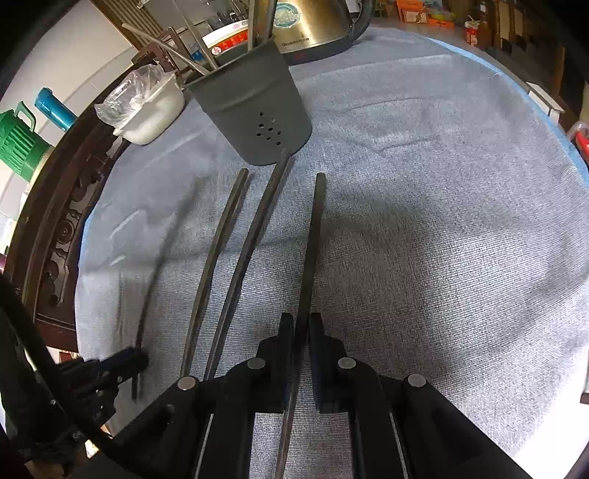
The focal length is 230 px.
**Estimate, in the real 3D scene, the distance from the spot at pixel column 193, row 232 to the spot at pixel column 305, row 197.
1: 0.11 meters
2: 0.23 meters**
1

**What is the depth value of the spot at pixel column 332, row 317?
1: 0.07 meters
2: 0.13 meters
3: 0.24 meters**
2

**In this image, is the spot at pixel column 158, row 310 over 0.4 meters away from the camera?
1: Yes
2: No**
2

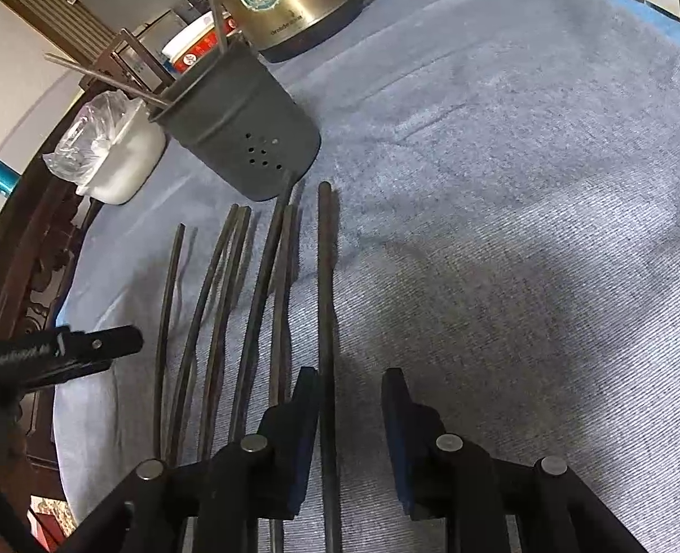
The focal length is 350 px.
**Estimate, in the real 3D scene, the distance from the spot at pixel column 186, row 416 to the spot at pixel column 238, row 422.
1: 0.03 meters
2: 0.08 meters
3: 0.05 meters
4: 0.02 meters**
3

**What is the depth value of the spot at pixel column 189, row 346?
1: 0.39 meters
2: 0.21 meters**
2

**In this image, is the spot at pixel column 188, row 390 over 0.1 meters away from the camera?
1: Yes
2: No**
1

